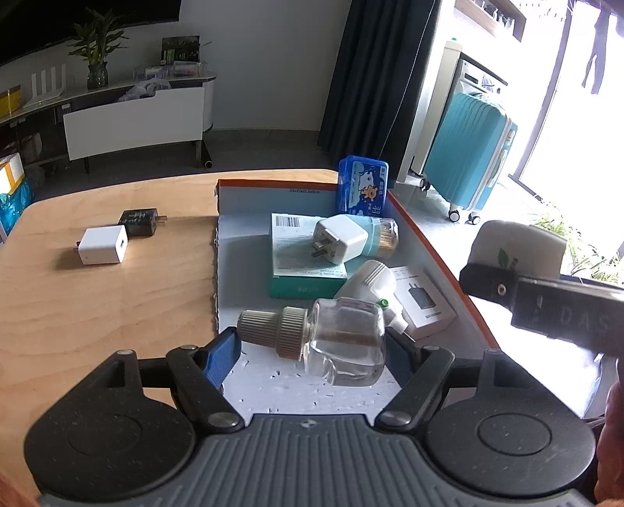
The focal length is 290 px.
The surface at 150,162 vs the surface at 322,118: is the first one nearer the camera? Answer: Yes.
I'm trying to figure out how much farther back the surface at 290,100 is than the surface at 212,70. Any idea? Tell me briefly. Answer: Around 11 inches, I think.
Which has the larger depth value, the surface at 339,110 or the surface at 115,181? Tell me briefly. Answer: Looks like the surface at 339,110.
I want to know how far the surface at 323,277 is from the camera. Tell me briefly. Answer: 10 inches, roughly.
